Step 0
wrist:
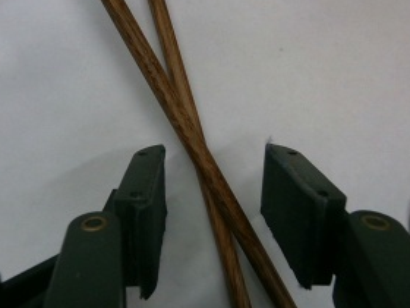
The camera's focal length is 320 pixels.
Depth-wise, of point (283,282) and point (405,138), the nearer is point (283,282).
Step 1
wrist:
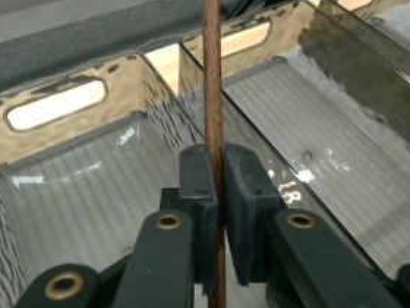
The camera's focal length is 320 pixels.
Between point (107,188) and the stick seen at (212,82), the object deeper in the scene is point (107,188).
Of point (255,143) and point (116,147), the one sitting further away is point (116,147).
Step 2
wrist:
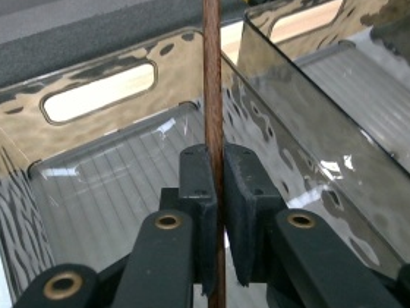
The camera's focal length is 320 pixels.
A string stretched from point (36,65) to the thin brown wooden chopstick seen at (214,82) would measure 154 centimeters.
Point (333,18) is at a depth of 30 centimeters.
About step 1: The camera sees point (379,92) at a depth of 32 centimeters.
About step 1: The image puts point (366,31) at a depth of 32 centimeters.
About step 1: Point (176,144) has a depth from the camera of 28 centimeters.
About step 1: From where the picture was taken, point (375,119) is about 33 centimeters away.
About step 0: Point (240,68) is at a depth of 13 centimeters.
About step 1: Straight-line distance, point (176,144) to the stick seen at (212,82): 18 centimeters.
